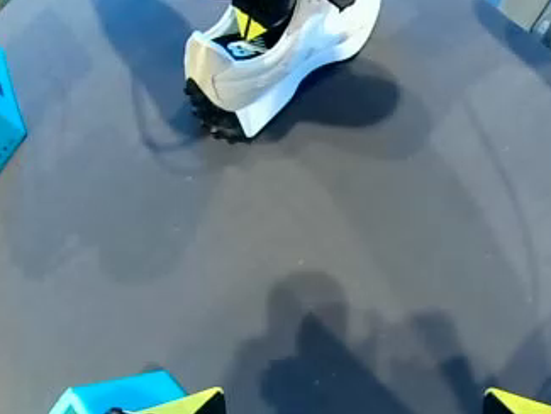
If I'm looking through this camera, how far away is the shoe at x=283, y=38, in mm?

I'd estimate 310 millimeters.

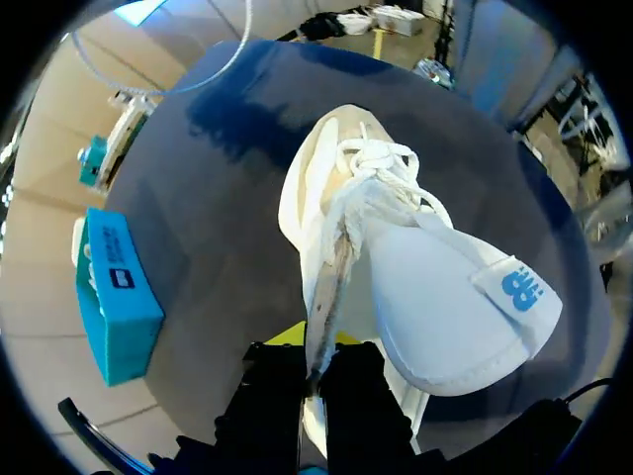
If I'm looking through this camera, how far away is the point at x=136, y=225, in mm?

I'd estimate 393 millimeters.

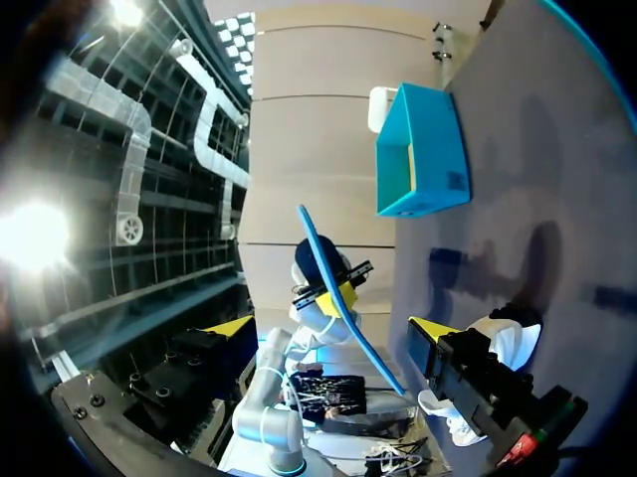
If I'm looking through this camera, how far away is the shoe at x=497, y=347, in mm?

I'd estimate 181 millimeters.

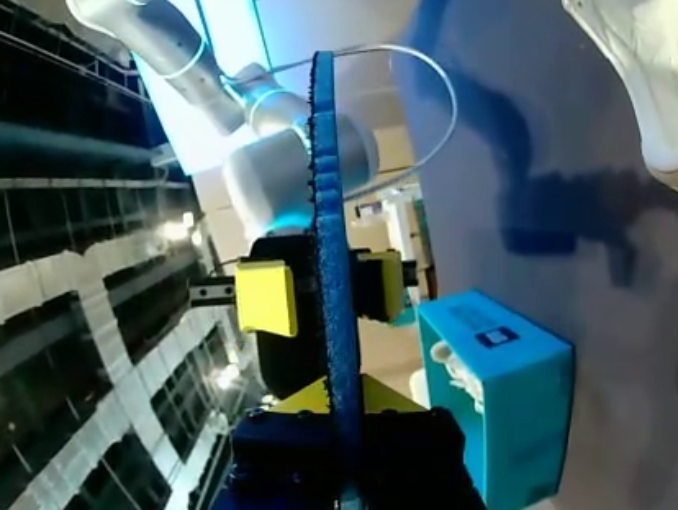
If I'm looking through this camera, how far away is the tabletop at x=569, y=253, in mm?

I'd estimate 351 millimeters.

